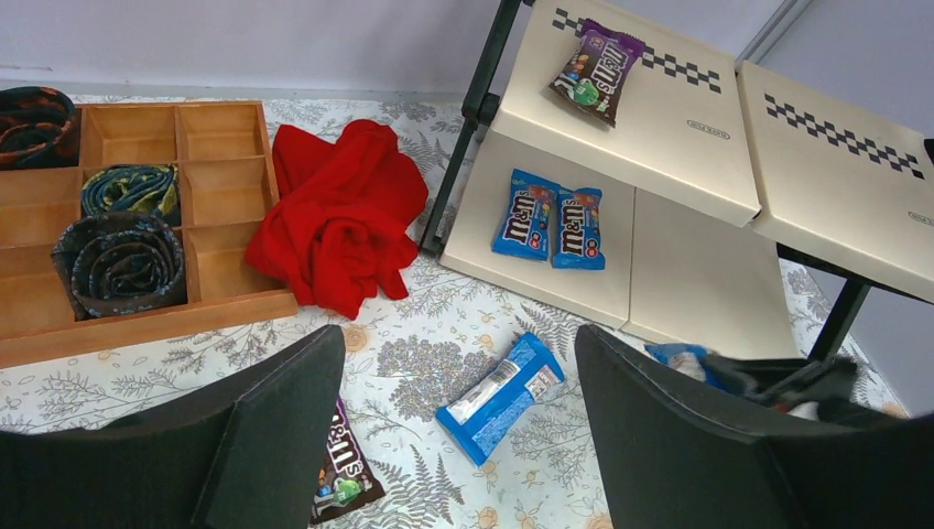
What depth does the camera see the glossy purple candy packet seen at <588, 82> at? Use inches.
The depth is 15.4 inches.
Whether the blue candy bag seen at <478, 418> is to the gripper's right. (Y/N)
Y.
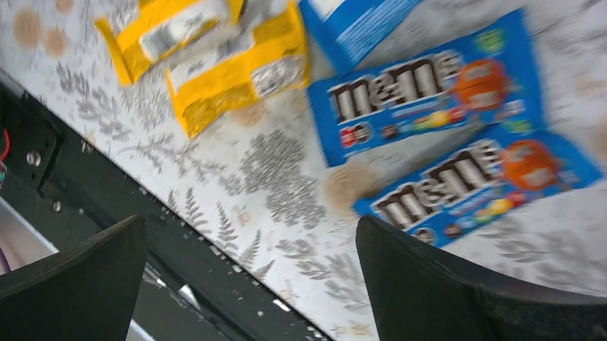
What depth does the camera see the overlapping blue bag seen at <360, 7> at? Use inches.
The depth is 9.5 inches.
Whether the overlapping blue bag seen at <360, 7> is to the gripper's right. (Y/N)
Y.
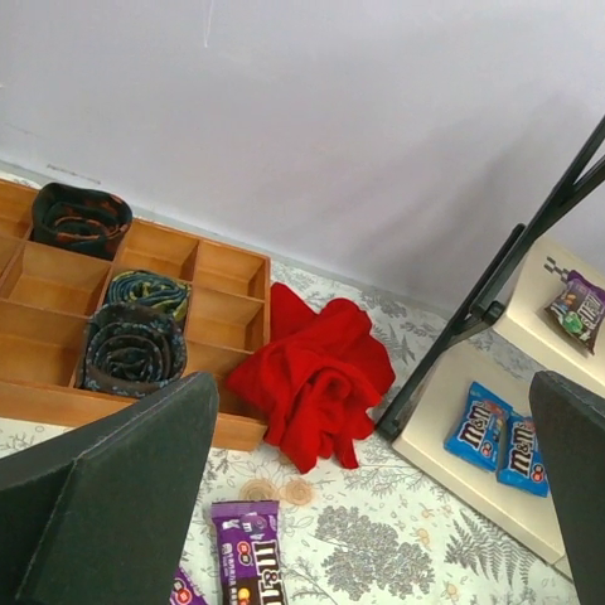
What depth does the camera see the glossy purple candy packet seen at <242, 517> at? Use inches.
The depth is 18.7 inches.
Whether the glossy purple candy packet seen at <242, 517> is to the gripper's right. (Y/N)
N.
